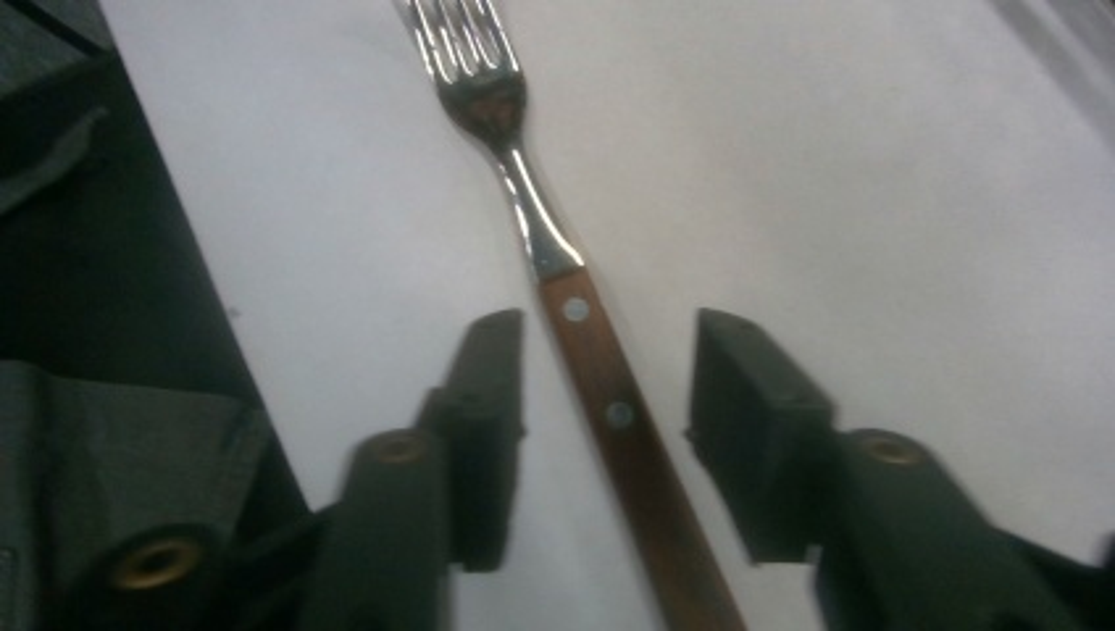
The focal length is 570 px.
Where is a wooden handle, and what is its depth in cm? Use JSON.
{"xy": [687, 582], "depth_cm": 13.2}
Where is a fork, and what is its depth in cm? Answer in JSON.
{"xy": [474, 69], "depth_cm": 16.2}
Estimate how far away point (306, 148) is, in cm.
16.1
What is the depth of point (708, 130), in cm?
15.5
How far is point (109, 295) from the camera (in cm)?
22.7
